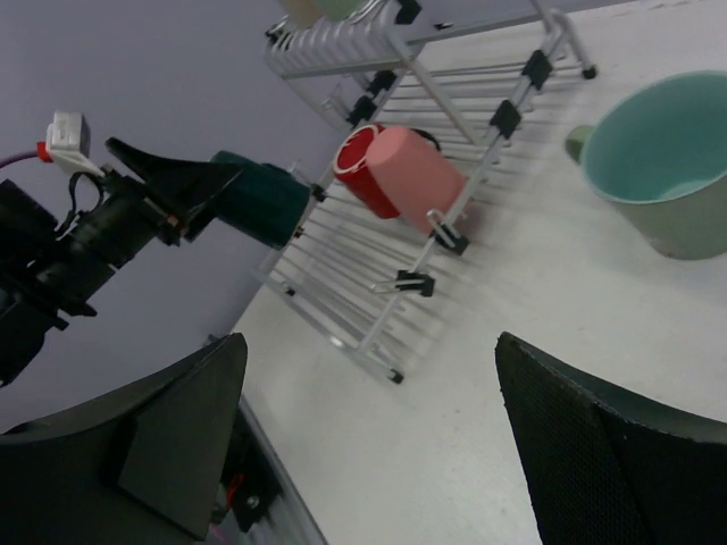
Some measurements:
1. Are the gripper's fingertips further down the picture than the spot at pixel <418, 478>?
No.
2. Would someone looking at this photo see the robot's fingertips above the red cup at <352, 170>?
No.
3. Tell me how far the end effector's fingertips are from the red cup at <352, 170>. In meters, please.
0.382 m.
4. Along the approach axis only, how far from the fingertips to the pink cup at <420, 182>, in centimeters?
27.6 cm.
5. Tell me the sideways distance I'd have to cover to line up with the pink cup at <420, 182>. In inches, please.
1.9 in right.
